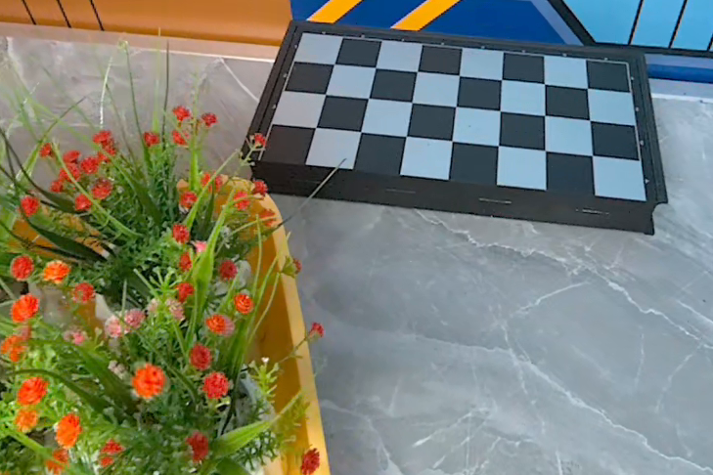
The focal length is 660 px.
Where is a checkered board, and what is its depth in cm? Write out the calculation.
Position in the image: (433, 122)
Edge pixels: (261, 100), (656, 143)
Size in the image = √((656 − 261)² + (143 − 100)²) = 397 px
Physical size ≈ 31.4 cm
Depth = focal length × physical size / size in the image = 660 × 31.4 / 397 = 52.2 cm
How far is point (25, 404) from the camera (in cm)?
22.2
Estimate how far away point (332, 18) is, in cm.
63.5
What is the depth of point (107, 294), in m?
0.296
